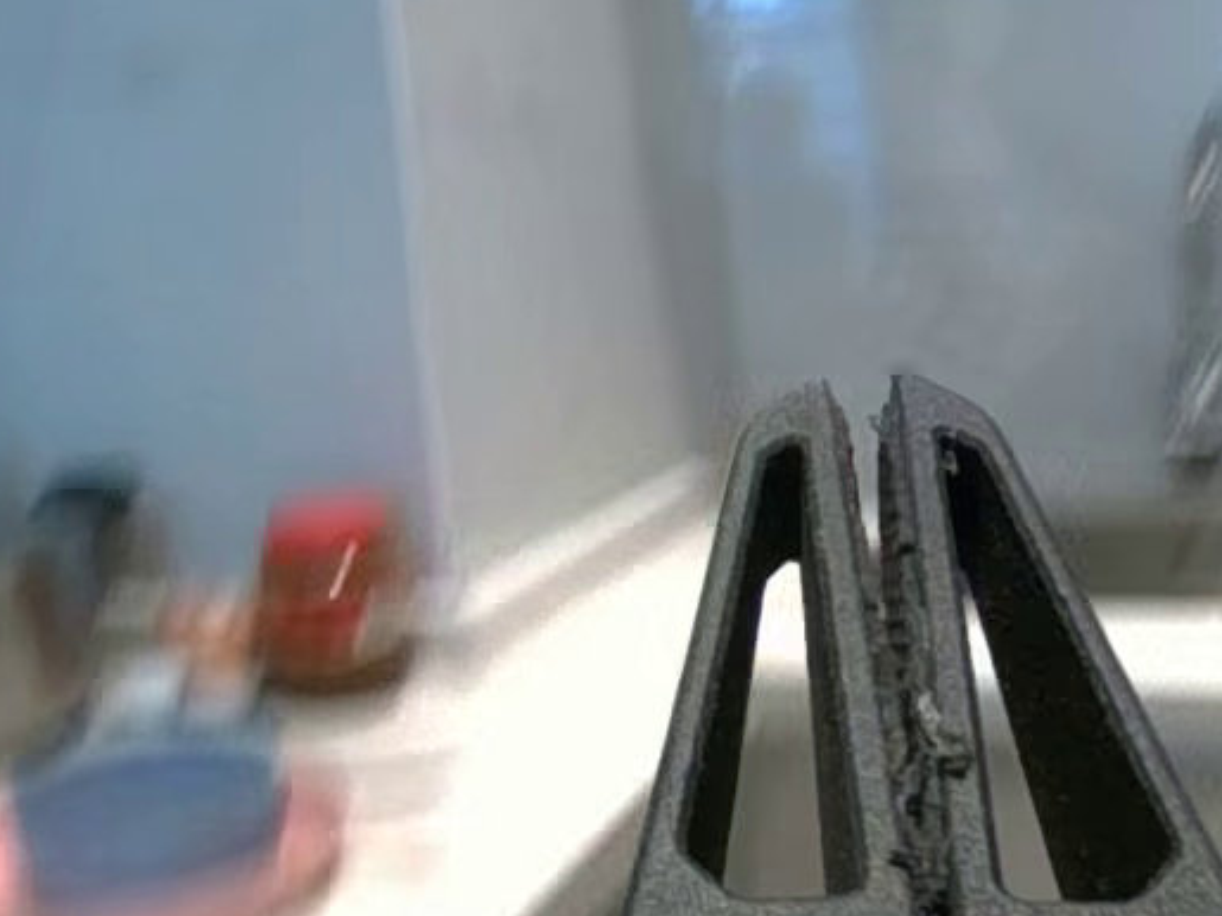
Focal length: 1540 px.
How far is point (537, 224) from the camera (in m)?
1.09
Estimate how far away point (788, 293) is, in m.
1.56
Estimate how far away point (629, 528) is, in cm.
115.8
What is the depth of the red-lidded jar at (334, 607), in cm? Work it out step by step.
Physical size ≈ 12.0 cm
Opposite edges: (334, 492), (334, 691)
Apparent size = 691 - 492 = 199 px
Distance from the camera = focal length × physical size / apparent size = 1540 × 12.0 / 199 = 92.9 cm
